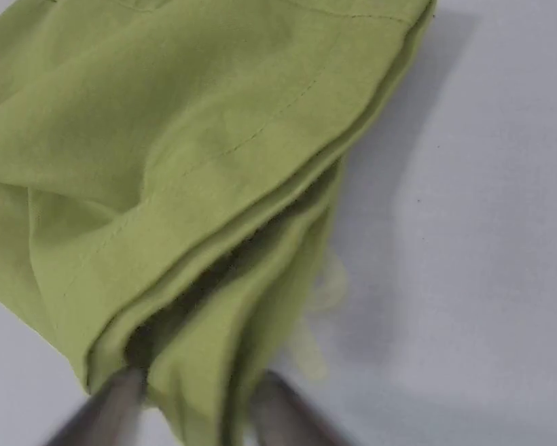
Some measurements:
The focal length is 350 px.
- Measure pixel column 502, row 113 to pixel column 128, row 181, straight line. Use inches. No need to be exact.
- ~5 inches
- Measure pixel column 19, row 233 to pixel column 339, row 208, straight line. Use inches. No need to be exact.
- ~6 inches
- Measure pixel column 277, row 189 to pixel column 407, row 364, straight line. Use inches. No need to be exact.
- ~2 inches
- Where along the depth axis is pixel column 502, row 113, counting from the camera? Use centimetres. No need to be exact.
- Estimated at 8 centimetres.
